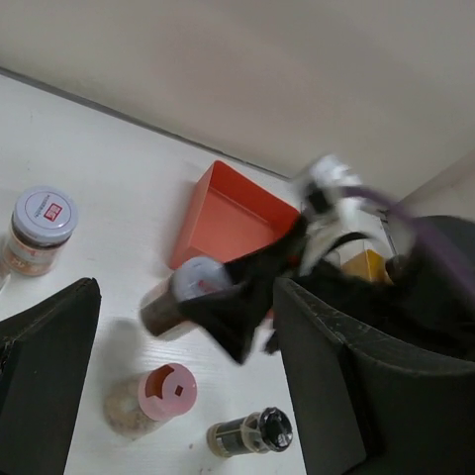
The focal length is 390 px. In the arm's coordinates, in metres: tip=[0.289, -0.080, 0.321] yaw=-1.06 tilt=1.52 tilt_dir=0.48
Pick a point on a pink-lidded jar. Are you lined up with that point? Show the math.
Pink-lidded jar: at (148, 398)
Spot straight below the gripper: (32, 424)
Gap right in the image ≈ 0.080 m
Gap up in the image ≈ 0.015 m
Image right, in the arm's axes = (cos(yaw), sin(yaw)) = (cos(-1.06), sin(-1.06)) = (0.489, -0.872)
Image up, in the arm's axes = (-sin(yaw), cos(yaw)) = (0.872, 0.489)
Move = gap right × image right + gap up × image up = 0.080 × (0.489, -0.872) + 0.015 × (0.872, 0.489) = (0.052, -0.062) m
New position = tip + move = (0.289, -0.080) + (0.052, -0.062) = (0.341, -0.142) m
Length of the move = √(0.052² + (-0.062)²) = 0.081 m
Lined up (within 0.02 m)? 0.081 ≥ 0.02, so no
